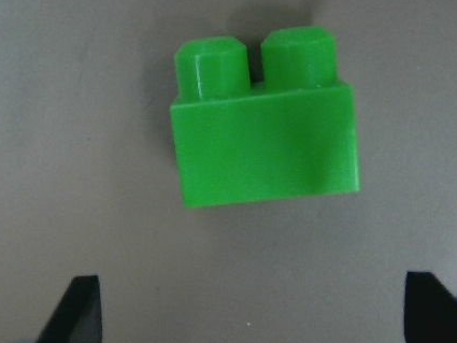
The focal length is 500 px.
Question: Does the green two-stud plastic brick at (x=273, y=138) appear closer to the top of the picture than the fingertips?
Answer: Yes.

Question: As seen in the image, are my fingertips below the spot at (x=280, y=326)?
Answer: No.

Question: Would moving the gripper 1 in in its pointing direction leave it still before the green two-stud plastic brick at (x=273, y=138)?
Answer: No.

